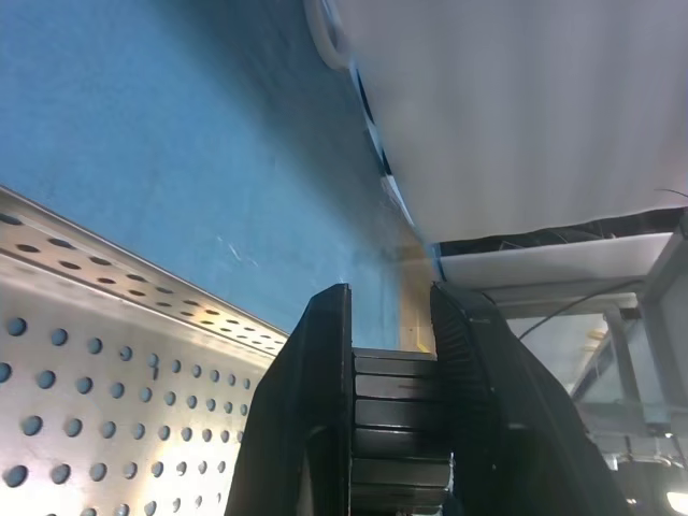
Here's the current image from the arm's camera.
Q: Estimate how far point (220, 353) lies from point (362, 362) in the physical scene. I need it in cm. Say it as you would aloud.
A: Sixteen centimetres.
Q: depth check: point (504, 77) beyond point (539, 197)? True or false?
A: False.
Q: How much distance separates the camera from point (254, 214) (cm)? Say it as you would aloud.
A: Twenty-eight centimetres.
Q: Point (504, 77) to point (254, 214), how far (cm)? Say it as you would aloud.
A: Thirty-five centimetres.
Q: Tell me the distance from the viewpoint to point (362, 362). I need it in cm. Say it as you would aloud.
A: Nine centimetres.
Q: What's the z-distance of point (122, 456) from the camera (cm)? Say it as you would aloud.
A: Sixteen centimetres.
